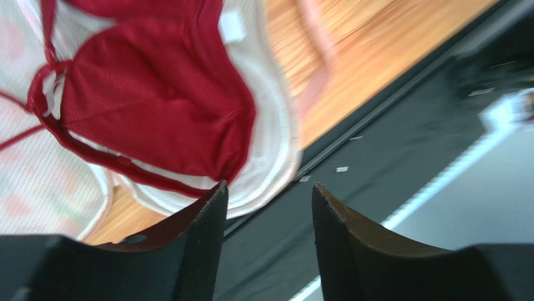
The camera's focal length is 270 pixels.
Prompt: To get the strap @ 308,97 over to the dark red bra @ 158,103, would it have to go right or left in the image?
[A] left
[B] right
Response: A

Prompt: If the gripper were moved 0.07 metres forward, would its fingertips pass beyond the strap @ 308,97?
[A] No
[B] Yes
Response: A

